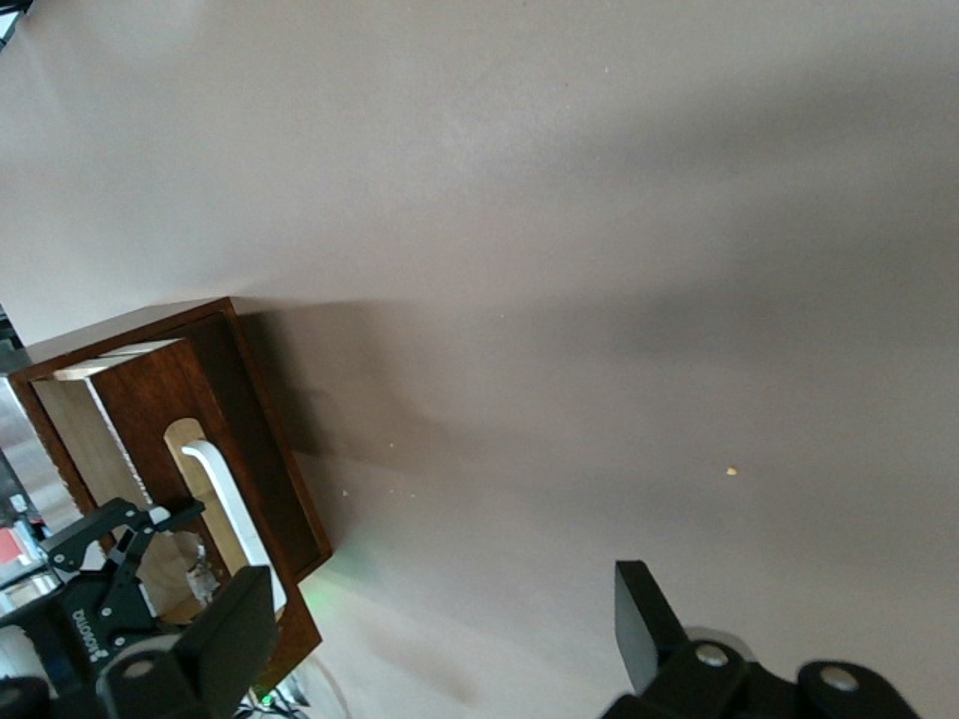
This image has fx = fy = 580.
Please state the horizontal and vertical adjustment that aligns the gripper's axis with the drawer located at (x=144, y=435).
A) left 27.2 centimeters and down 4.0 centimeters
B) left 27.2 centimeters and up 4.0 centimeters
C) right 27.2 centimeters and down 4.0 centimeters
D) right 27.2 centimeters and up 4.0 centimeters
A
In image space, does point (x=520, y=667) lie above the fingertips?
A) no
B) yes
A
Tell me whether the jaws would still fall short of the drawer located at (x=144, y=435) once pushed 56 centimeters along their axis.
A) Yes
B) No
B
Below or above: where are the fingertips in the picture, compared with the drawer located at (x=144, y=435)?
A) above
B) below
B
